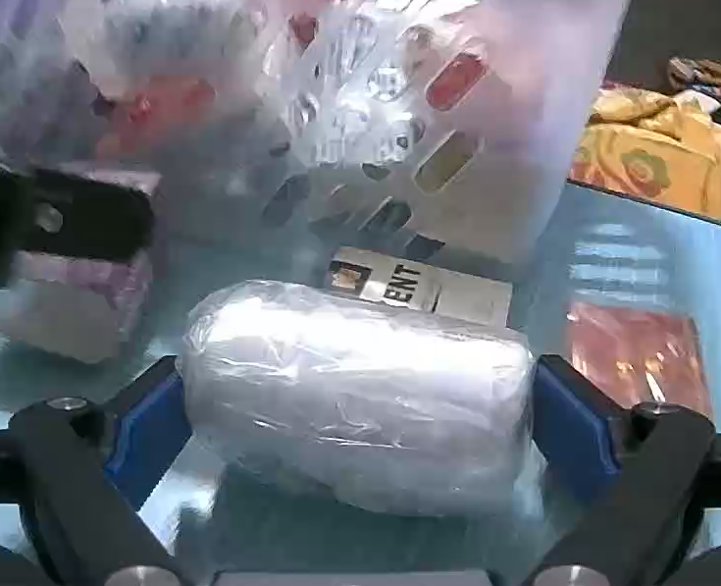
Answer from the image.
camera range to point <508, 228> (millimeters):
229
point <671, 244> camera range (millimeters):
283
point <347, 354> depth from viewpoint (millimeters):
128
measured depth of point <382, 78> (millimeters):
201
